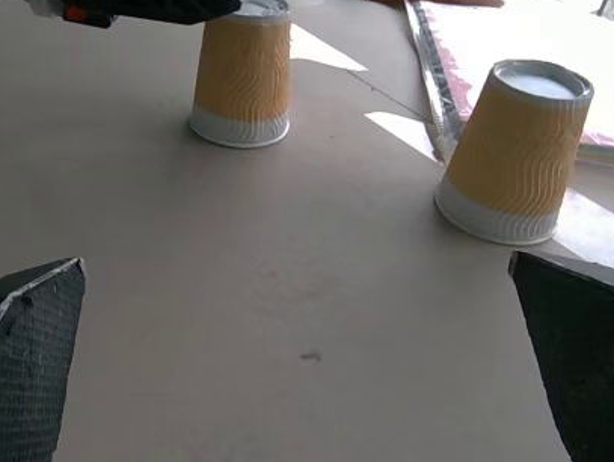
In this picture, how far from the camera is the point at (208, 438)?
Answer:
Around 0.225m.
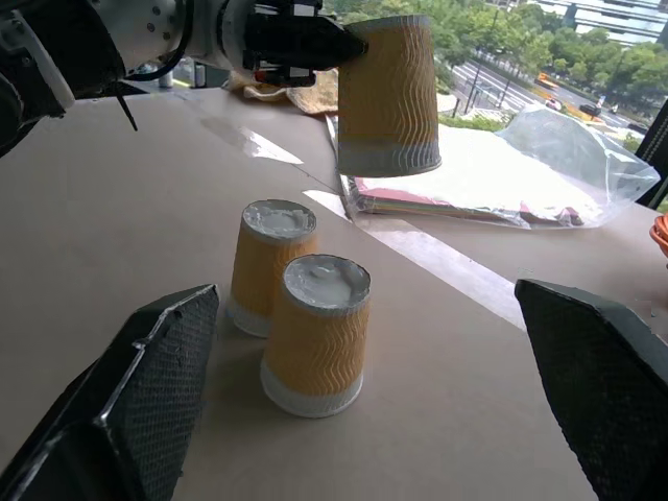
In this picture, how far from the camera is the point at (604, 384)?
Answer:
Around 0.069m.
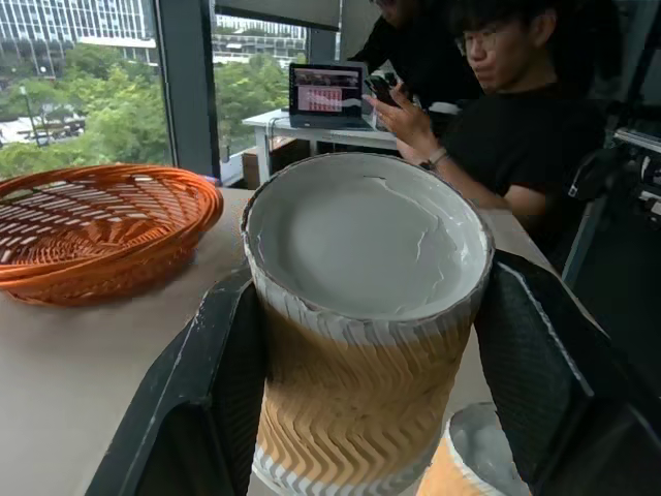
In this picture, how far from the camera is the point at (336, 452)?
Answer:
Around 0.089m.
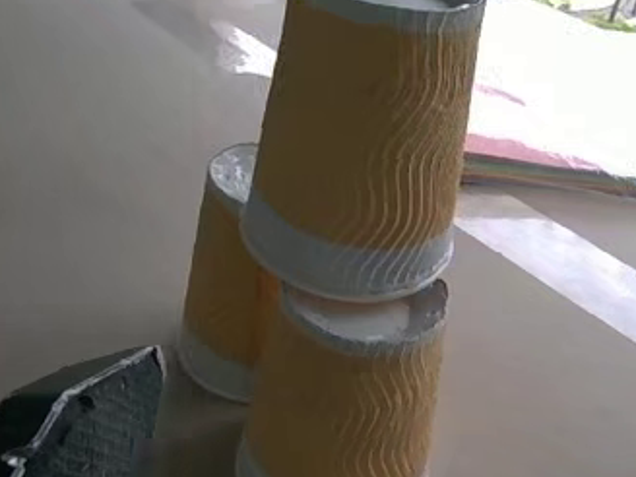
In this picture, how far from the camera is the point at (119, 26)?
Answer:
Around 0.604m.
